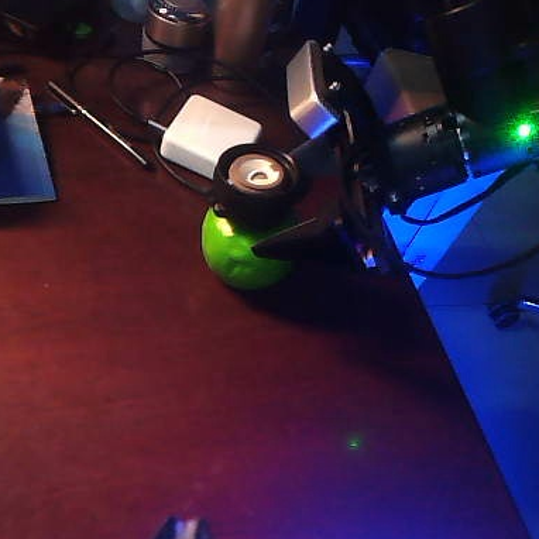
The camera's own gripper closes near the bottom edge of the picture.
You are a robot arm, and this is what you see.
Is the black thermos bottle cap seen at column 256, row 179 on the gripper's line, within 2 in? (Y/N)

N.

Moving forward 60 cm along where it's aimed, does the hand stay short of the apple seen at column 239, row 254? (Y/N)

N.

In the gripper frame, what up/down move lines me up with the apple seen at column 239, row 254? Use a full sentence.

The TCP, moving up or down in gripper coordinates to center on the apple seen at column 239, row 254, needs to go 148 mm down.

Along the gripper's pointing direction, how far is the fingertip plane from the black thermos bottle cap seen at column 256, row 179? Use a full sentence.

Looking down the gripper's axis, the fingertips are behind the black thermos bottle cap seen at column 256, row 179 by 378 mm.

